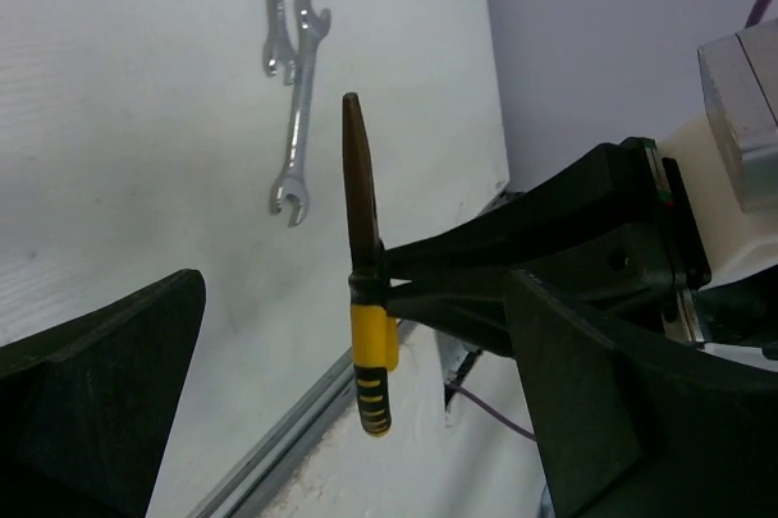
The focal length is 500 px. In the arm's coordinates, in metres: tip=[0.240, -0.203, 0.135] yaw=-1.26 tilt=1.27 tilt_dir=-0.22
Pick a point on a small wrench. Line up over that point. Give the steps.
Small wrench: at (289, 186)
Spot straight below the gripper: (93, 278)
Error right in the image ≈ 0.127 m
Error up in the image ≈ 0.060 m
Image right, in the arm's axes = (cos(yaw), sin(yaw)) = (cos(-1.26), sin(-1.26)) = (0.306, -0.952)
Image up, in the arm's axes = (-sin(yaw), cos(yaw)) = (0.952, 0.306)
Move = error right × image right + error up × image up = 0.127 × (0.306, -0.952) + 0.060 × (0.952, 0.306) = (0.096, -0.103) m
Goal = tip + move = (0.240, -0.203) + (0.096, -0.103) = (0.336, -0.306) m
Distance to move = √(0.096² + (-0.103)²) = 0.141 m
Lined up before the move (within 0.02 m)? 0.141 ≥ 0.02, so no
